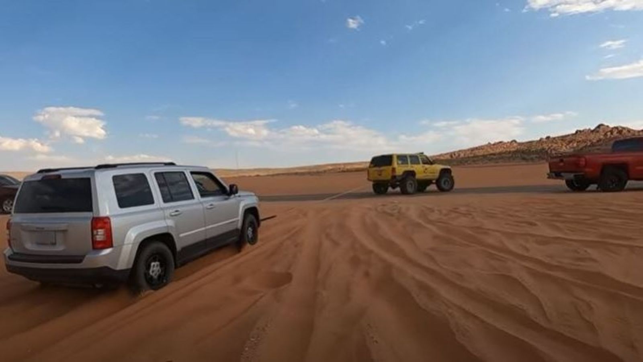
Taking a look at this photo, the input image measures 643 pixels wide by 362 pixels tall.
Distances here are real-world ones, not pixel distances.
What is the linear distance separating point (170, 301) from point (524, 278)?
13.8 feet

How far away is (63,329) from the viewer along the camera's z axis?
507cm

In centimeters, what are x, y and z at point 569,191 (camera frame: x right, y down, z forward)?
(1037, 43, 2009)

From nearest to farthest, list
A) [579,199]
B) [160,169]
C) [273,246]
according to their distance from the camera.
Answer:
[160,169]
[273,246]
[579,199]

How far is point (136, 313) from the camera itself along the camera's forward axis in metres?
5.37

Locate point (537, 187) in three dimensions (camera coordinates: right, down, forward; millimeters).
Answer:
(10842, 312, 24078)

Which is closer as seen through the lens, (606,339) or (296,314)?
(606,339)

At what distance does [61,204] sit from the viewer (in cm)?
593

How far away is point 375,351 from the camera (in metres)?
3.96

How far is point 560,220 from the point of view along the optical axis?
10.1 m

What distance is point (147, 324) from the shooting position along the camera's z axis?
4969mm

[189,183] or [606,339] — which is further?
[189,183]

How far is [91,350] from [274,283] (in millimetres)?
2433

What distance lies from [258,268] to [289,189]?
26.6m

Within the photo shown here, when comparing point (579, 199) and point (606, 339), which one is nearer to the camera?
point (606, 339)

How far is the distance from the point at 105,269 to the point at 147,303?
630mm

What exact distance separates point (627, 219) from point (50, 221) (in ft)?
33.7

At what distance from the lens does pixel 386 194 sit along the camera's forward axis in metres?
24.2

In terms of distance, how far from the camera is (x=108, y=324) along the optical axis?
507 cm

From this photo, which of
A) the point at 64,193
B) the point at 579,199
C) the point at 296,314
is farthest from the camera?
the point at 579,199

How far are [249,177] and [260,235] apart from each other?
42.7 metres

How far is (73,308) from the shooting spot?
5770 mm

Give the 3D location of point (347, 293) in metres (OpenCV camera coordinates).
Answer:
(0.31, 1.30, 5.60)
